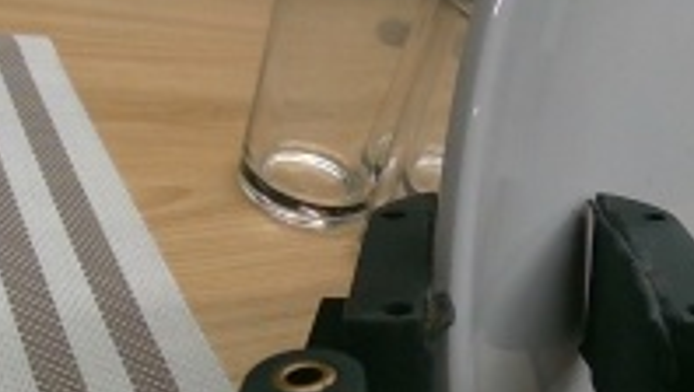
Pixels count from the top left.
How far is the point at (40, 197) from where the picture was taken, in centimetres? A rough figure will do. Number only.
27
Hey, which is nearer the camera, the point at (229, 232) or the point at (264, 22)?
point at (229, 232)
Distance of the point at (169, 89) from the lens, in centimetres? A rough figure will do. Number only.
37
